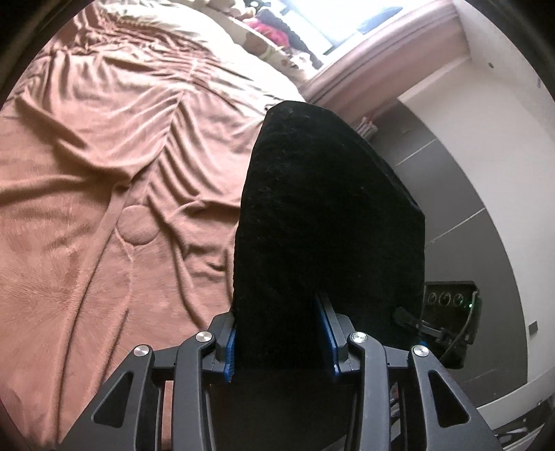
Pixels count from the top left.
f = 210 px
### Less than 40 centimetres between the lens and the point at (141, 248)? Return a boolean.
true

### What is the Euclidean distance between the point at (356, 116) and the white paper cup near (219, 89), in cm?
not in this picture

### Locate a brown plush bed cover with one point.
(104, 173)

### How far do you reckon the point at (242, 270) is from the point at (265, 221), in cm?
approx. 3.0 centimetres

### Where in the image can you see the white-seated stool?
white-seated stool not found

